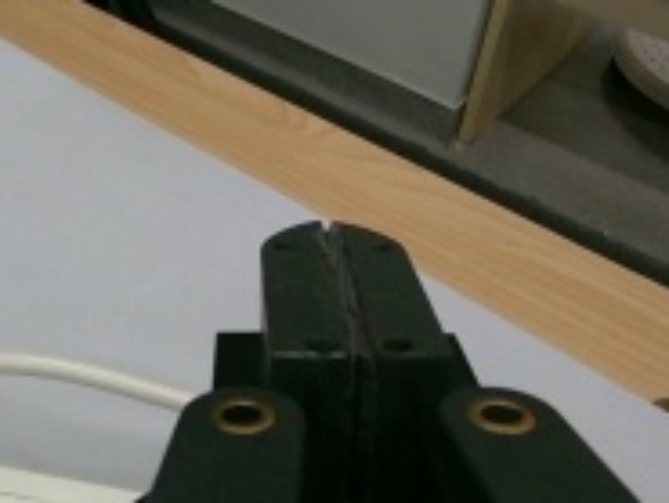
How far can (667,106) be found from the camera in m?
1.69

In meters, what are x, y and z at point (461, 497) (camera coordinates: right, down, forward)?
(0.011, 0.021, 0.068)

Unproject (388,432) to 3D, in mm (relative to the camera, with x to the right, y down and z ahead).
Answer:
(5, 19, 82)

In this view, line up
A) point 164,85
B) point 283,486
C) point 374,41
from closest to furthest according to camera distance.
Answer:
point 283,486 < point 164,85 < point 374,41

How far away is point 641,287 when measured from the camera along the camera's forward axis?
39.5cm

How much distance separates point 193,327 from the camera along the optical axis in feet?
1.01

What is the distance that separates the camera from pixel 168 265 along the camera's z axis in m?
0.33

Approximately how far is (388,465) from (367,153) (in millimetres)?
377

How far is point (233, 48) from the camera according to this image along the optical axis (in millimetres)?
1688

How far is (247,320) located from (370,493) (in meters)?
0.24

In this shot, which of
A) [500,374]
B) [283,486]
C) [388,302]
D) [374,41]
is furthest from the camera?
[374,41]

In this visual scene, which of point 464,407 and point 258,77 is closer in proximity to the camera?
point 464,407

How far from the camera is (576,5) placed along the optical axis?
134.3 cm

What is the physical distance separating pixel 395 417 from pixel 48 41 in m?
0.49

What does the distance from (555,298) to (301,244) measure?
29.1cm

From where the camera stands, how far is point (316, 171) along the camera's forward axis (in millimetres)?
431

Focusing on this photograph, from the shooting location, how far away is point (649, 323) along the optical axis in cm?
37.7

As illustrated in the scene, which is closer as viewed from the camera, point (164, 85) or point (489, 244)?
point (489, 244)

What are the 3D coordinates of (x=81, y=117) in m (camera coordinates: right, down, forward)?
(-0.135, -0.071, 0.406)

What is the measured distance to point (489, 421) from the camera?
7.6cm

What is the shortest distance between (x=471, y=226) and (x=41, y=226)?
0.703 feet

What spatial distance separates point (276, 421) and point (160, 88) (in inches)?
17.02

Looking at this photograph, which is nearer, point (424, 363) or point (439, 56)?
point (424, 363)
